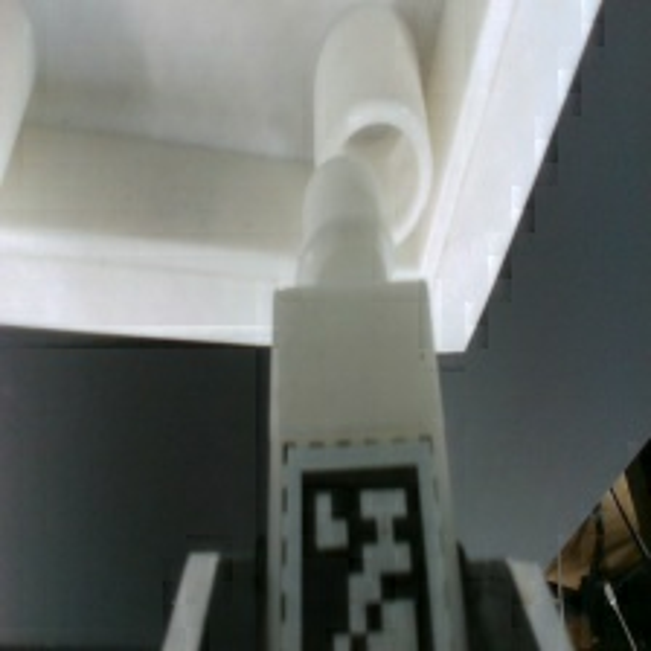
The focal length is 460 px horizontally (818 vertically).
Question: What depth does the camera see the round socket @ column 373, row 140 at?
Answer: 0.147 meters

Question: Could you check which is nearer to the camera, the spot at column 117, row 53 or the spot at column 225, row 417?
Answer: the spot at column 117, row 53

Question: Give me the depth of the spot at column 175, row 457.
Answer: 0.252 meters

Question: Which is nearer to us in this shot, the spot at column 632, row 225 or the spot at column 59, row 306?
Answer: the spot at column 59, row 306

